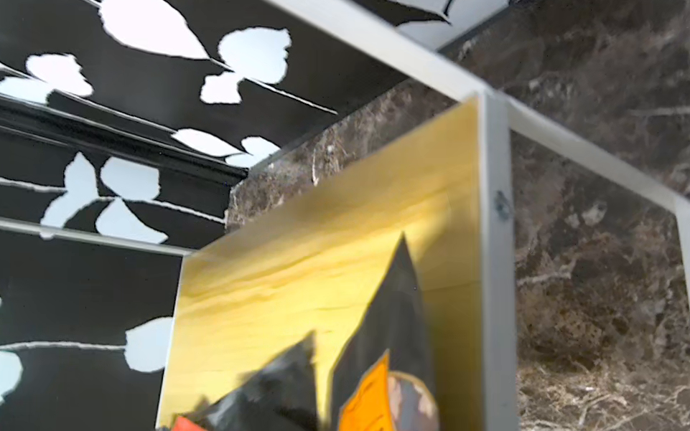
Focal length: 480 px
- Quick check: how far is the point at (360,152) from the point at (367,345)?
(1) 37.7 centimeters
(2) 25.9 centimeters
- 1
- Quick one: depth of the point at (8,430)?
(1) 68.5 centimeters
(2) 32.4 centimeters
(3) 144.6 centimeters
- 1
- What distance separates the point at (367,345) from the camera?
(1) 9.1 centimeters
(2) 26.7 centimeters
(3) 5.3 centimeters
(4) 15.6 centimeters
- 4
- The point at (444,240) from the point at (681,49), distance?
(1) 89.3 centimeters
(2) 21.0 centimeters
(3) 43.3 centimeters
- 2
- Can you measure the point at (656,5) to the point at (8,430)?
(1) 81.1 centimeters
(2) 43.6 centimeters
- 1
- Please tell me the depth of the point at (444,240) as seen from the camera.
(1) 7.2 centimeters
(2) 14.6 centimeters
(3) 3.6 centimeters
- 2
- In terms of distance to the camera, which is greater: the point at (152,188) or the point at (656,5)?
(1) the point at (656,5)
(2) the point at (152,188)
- 2
